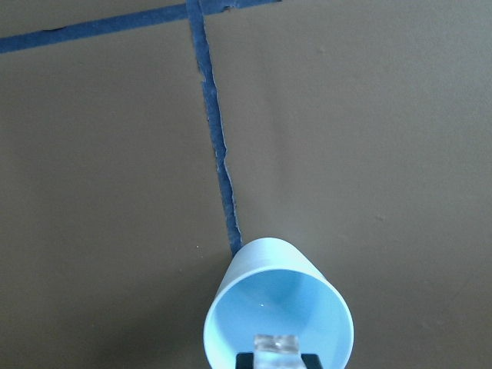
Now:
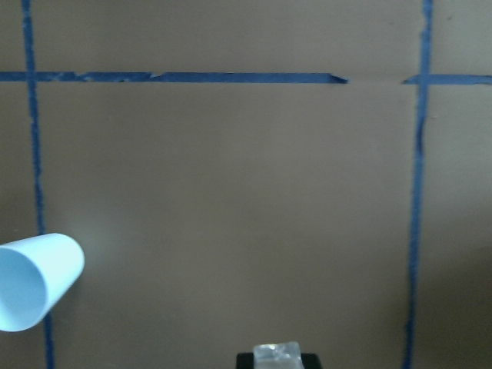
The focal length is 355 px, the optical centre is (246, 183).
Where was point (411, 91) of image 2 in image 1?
out of view
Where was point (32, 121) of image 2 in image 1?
[206, 77]
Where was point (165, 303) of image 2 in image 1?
[429, 307]
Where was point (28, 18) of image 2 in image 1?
out of view
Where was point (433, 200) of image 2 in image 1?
out of view
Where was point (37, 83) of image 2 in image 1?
[204, 18]
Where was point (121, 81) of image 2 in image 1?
out of view
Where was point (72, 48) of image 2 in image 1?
out of view
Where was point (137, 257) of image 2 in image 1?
[382, 251]
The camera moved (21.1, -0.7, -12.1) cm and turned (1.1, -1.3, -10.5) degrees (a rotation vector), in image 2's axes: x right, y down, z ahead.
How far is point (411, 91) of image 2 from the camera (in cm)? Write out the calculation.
Match in image 1: out of view, so can't triangulate
Depth: about 34.6 cm
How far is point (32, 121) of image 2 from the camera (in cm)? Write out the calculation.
Match in image 1: (206, 77)
Lens distortion: small
With the camera's turn undone = (206, 77) rotated by (-1.1, 1.3, 10.5) degrees = (233, 80)
Disparity in x = 233 - 32 = 201 px
Pixels from centre = 233 - 246 = -13 px
Depth = (focal length * move right - pixels from centre * move ahead) / disparity = (355 * 21.1 - (-13) * (-12.1)) / 201 = (7490.5 - 157.3) / 201 = 7333.2 / 201 = 36.5 cm
